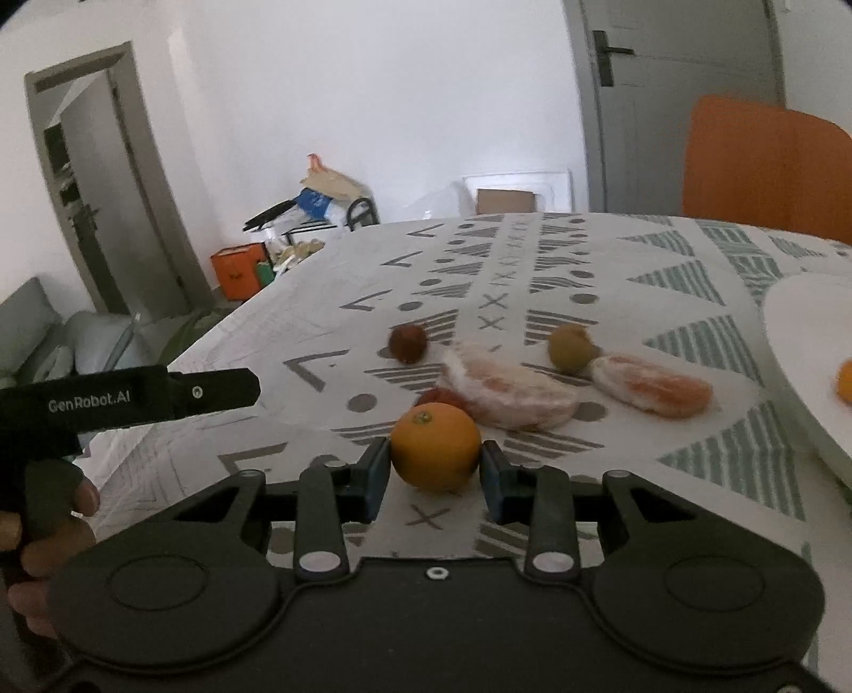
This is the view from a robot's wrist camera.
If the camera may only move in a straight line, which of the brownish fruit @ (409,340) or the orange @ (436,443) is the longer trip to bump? the brownish fruit
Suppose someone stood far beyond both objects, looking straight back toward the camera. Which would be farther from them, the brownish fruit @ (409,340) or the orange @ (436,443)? the orange
